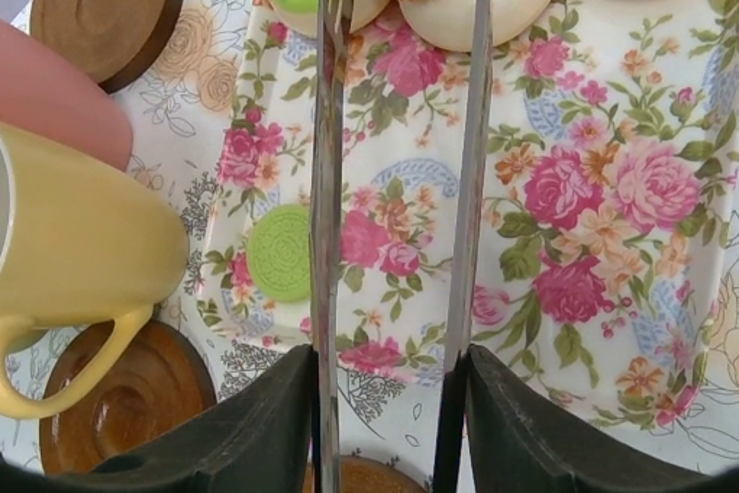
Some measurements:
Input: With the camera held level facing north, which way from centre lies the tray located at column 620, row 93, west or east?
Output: East
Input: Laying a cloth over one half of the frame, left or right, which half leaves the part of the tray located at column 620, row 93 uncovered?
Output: Left
